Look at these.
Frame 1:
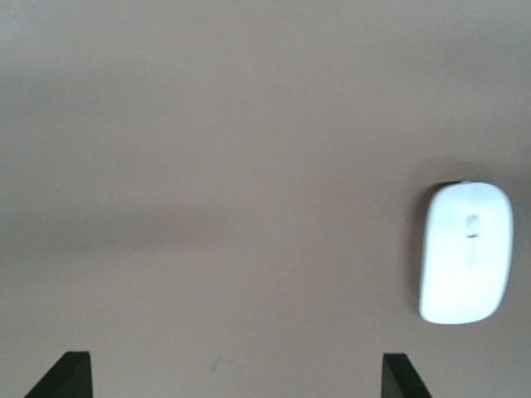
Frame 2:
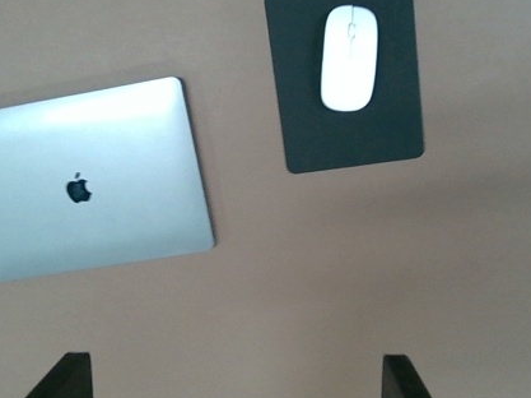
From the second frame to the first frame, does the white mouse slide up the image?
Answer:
no
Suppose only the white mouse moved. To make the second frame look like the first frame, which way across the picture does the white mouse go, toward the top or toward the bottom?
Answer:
toward the bottom
